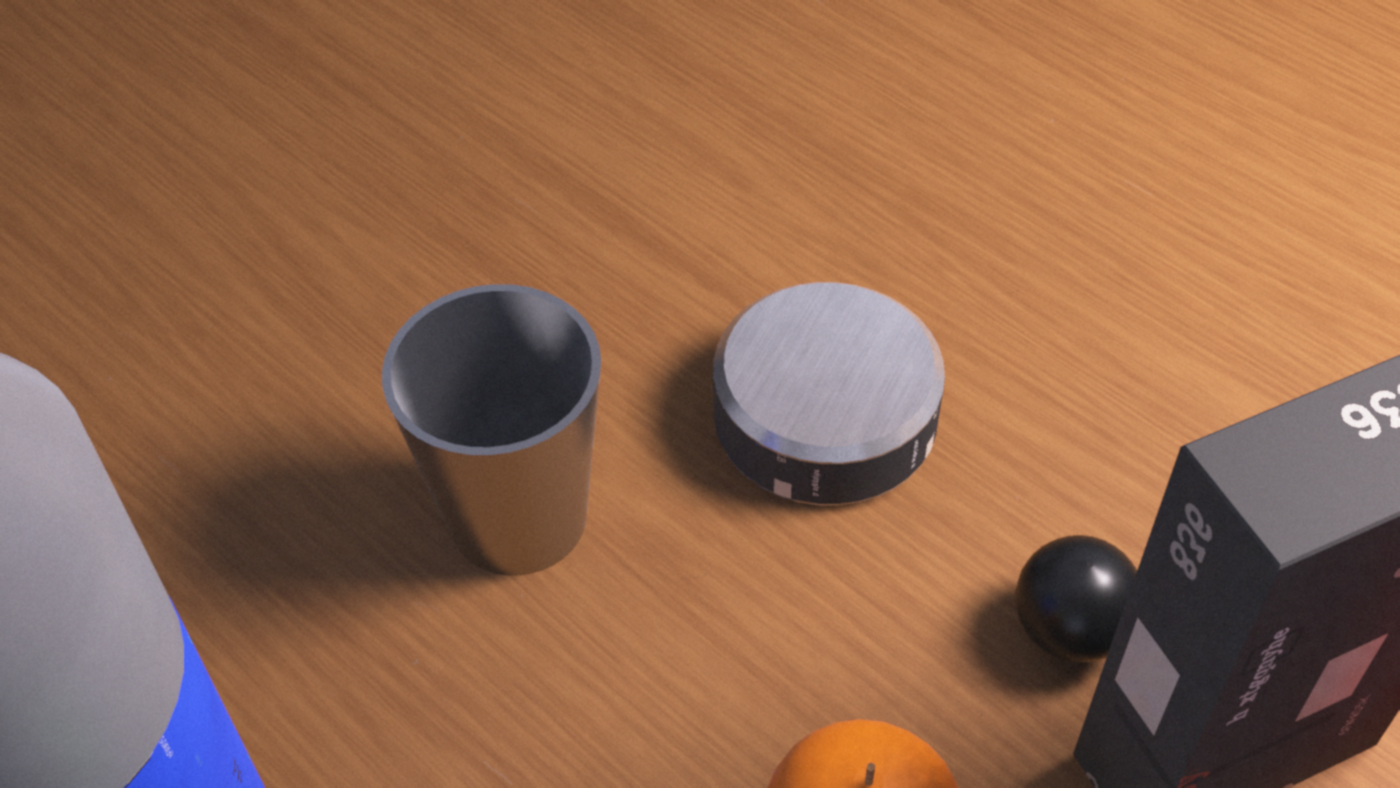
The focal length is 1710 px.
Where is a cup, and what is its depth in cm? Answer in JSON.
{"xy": [494, 397], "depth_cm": 61.3}
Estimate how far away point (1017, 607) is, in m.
0.578
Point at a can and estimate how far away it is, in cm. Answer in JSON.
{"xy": [827, 393], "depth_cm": 61.7}
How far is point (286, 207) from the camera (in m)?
0.727
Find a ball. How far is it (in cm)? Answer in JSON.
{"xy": [1074, 596], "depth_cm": 55.8}
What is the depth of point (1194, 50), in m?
0.779
